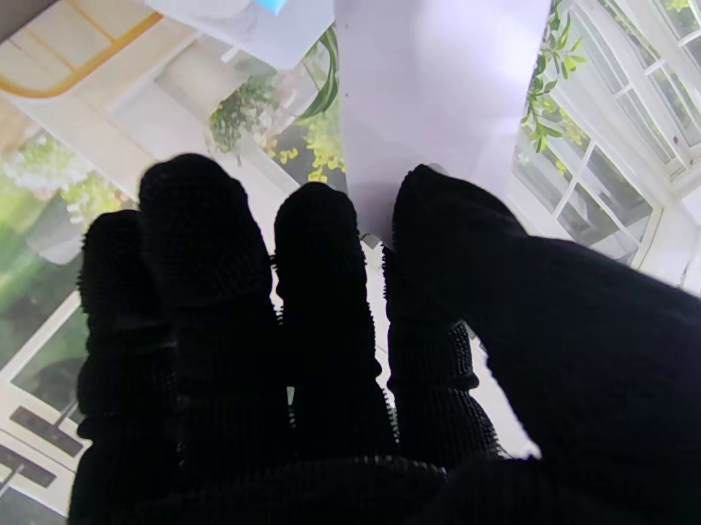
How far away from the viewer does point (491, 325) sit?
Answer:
about 0.068 m
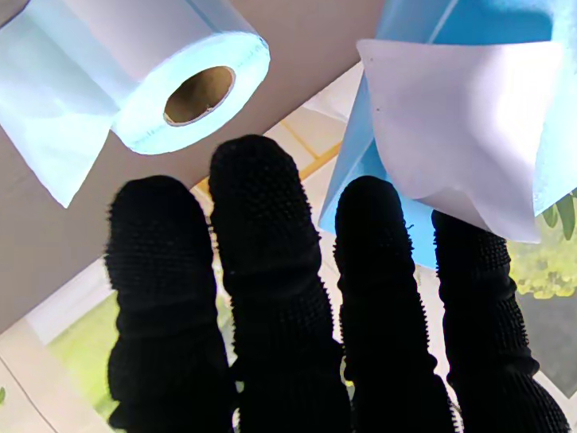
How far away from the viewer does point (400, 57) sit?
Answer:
about 0.094 m
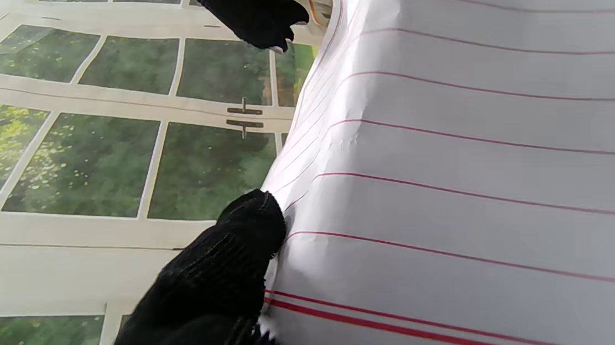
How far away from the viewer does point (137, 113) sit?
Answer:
about 0.542 m
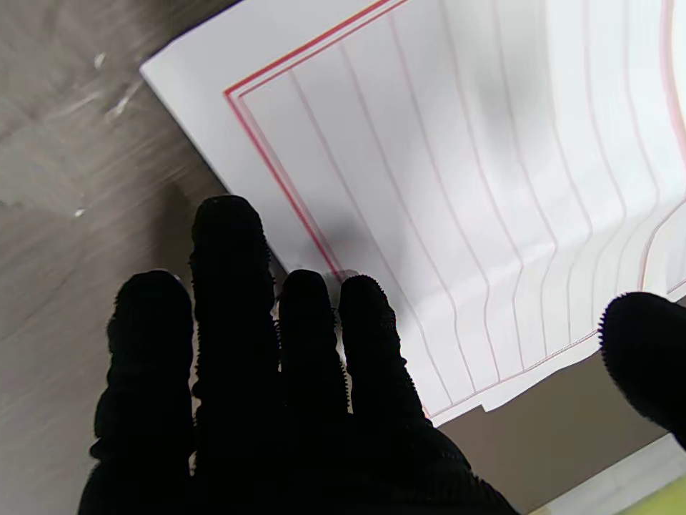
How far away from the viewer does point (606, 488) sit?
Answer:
about 0.437 m
